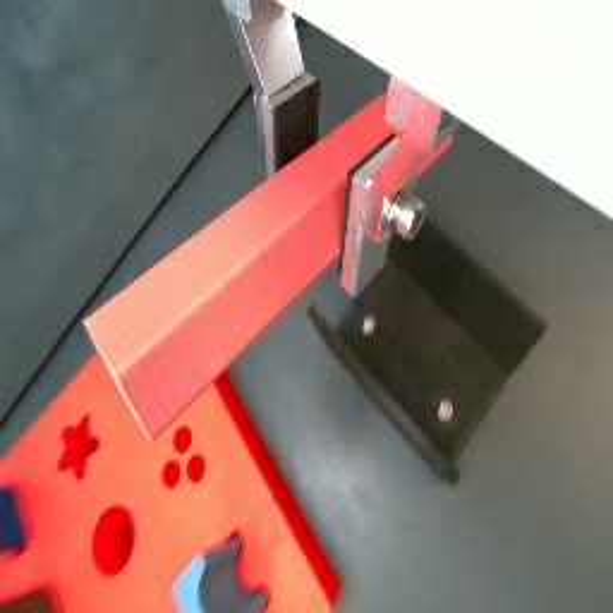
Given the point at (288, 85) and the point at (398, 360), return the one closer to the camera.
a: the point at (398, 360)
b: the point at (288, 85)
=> b
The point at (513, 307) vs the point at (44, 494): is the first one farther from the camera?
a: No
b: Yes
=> a
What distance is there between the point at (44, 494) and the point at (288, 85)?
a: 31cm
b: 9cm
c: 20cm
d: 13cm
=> a
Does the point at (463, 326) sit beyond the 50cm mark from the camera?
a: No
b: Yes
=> a
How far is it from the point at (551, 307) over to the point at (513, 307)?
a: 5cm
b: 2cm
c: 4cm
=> a
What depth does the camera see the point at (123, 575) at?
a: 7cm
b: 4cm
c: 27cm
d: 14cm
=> c
